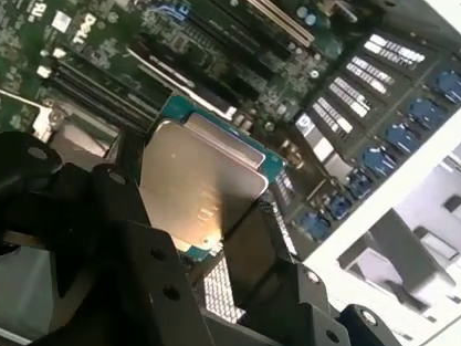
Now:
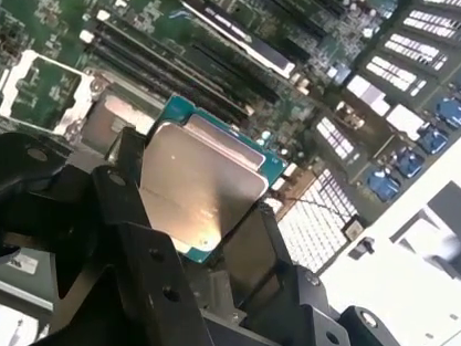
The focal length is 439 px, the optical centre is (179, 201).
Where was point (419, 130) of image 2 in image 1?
[350, 175]
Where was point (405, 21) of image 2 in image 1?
[347, 66]
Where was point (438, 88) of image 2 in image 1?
[364, 139]
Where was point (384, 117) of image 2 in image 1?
[319, 161]
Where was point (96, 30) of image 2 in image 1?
[53, 65]
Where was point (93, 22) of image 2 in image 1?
[49, 59]
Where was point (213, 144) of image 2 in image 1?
moved
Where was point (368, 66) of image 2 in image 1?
[314, 106]
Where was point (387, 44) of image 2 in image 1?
[331, 87]
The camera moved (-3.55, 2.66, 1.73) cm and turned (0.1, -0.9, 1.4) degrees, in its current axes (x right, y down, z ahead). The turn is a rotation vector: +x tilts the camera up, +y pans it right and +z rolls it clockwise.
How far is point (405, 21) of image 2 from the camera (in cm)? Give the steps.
In image 1: (347, 66)
Lens distortion: small
Corrected for the turn = (347, 66) rotated by (-0.1, 0.9, -1.4) degrees = (351, 62)
Disparity in x = 351 − 405 = -54 px
Pixels from centre = 351 − 179 = 172 px
Depth = (focal length × move right − pixels from centre × move ahead) ÷ disparity = (439 × (-3.55) − 172 × 1.73) ÷ (-54) = (-1558.45 − 297.56) ÷ (-54) = -1856.01 ÷ (-54) = 34.4 cm
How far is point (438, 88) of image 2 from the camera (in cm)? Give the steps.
In image 1: (364, 139)
Lens distortion: small
Corrected for the turn = (364, 139) rotated by (-0.1, 0.9, -1.4) degrees = (371, 135)
Disparity in x = 371 − 438 = -67 px
Pixels from centre = 371 − 179 = 192 px
Depth = (focal length × move right − pixels from centre × move ahead) ÷ disparity = (439 × (-3.55) − 192 × 1.73) ÷ (-67) = (-1558.45 − 332.16) ÷ (-67) = -1890.61 ÷ (-67) = 28.2 cm
